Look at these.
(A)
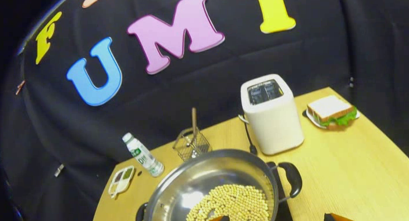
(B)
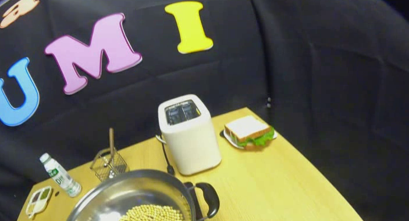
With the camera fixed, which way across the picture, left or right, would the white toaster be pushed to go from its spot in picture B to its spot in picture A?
right
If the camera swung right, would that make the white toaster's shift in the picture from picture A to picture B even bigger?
yes
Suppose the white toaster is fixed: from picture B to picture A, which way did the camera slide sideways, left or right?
left
